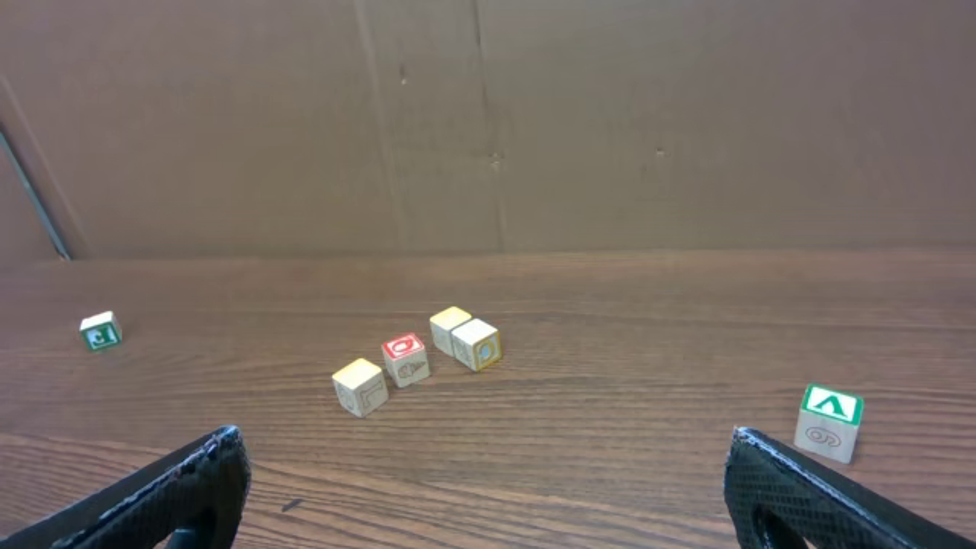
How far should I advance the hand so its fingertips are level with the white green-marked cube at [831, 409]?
I'd say 15.7 centimeters.

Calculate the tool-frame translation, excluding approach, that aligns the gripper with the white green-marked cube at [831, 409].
You'd move 20.2 centimeters to the right and 12.1 centimeters down.

